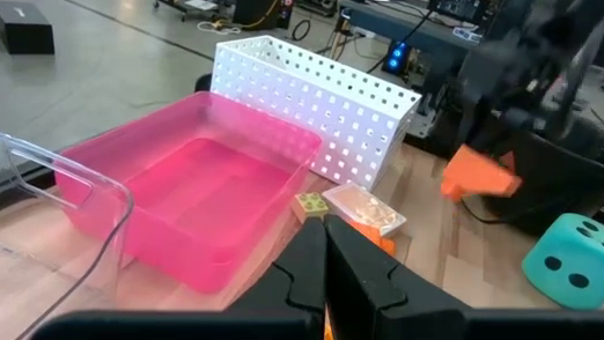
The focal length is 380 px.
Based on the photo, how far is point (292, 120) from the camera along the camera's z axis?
512 mm

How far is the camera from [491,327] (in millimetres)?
36

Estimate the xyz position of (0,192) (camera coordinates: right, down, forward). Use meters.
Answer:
(-0.279, 0.021, 0.334)

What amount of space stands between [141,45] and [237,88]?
339.6 centimetres

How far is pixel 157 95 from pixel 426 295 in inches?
113.70

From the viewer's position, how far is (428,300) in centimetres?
6.1

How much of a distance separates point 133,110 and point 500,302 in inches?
97.37

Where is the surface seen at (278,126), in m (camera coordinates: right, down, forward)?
(-0.032, -0.058, 0.501)

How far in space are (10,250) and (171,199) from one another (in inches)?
5.96

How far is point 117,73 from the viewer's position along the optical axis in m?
2.82

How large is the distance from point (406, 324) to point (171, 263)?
0.30 metres

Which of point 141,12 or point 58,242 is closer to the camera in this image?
point 58,242

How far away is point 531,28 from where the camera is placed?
35.4 cm

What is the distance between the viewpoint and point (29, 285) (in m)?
0.29

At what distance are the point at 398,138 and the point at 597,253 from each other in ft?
0.82

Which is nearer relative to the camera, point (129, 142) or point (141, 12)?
point (129, 142)

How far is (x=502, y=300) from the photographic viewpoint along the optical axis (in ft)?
1.37

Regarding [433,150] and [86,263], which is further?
[433,150]

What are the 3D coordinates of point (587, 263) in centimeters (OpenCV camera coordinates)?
(30.3, 9.9, 40.7)

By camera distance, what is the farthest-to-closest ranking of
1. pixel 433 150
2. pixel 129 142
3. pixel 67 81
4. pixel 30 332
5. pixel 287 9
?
pixel 287 9
pixel 67 81
pixel 433 150
pixel 129 142
pixel 30 332

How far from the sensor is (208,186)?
45.1 cm

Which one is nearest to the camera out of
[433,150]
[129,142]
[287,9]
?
[129,142]

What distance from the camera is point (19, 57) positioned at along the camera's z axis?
8.764ft
